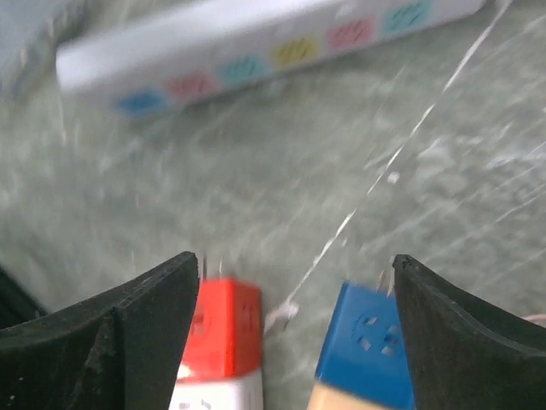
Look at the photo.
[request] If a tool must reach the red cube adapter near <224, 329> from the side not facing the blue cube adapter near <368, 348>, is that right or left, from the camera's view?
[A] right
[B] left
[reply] [B] left
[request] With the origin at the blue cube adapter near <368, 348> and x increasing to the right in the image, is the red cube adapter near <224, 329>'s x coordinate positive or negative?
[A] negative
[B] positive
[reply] [A] negative
